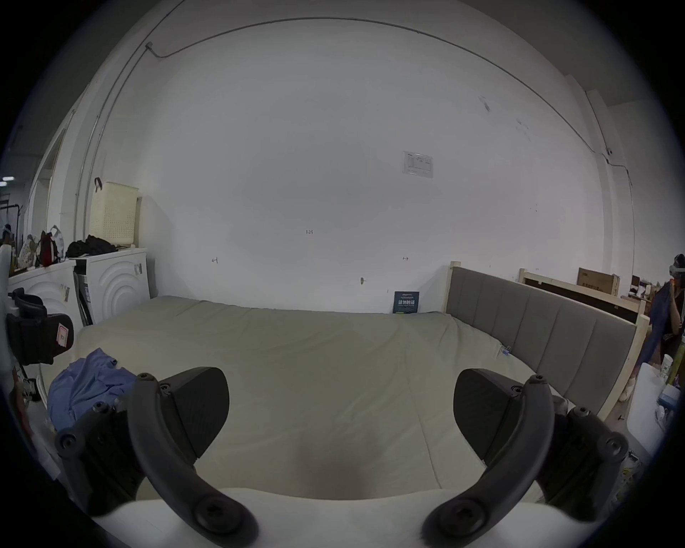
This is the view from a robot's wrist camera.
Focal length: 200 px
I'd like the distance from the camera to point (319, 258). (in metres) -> Relative to the camera, point (319, 258) sits at a depth of 1.225 m.
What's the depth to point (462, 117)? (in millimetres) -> Point (462, 117) is at a depth of 1071 mm.
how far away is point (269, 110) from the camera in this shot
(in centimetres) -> Point (269, 110) sits 104.2 cm from the camera.
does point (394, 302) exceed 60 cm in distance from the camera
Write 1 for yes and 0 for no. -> 1
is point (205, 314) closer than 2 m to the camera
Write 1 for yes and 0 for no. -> 1
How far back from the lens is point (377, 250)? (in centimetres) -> The camera is separated from point (377, 250) by 123.6 cm.
